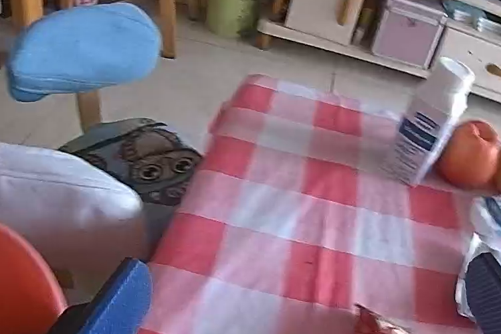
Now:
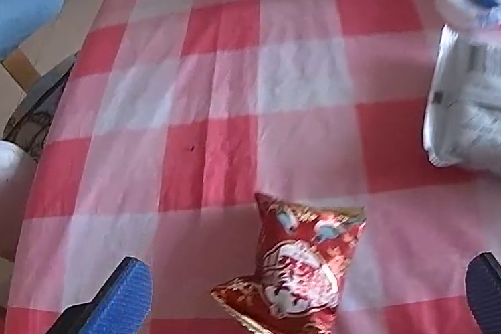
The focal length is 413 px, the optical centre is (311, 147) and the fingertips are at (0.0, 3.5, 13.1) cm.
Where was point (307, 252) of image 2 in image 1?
out of view
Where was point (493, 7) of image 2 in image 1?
out of view
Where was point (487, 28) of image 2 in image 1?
[498, 239]
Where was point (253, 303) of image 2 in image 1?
out of view
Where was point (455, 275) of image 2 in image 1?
out of view
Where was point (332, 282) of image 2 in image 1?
out of view
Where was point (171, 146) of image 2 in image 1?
[294, 256]
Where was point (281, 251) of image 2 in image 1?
out of view
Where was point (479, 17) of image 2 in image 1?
[496, 232]
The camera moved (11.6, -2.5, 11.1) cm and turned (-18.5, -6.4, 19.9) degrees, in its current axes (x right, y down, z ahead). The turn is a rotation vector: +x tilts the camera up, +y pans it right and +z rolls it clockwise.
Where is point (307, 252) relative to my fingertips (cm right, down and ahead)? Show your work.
Same point in image 1: out of view, so can't triangulate
Depth ≈ 16.5 cm
Right of the camera = (x − centre x) × depth / focal length = (307 − 311) × 16.5 / 413 = -0.2 cm
Down from the camera = (y − centre y) × depth / focal length = (252 − 147) × 16.5 / 413 = 4.2 cm
From the fingertips = (right, down, depth) − fingertips = (-0.2, 4.2, 16.5) − (0.0, 3.5, 13.1) = (-0.2, 0.7, 3.4) cm
Is that point where the fingertips would close? no
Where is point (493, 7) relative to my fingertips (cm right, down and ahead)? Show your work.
Same point in image 1: out of view, so can't triangulate
Depth ≈ 24.1 cm
Right of the camera ≈ 11.9 cm
Down from the camera ≈ -9.2 cm
From the fingertips = (right, down, depth) − fingertips = (11.9, -9.2, 24.1) − (0.0, 3.5, 13.1) = (11.9, -12.7, 11.0) cm
Is that point where the fingertips would close? no
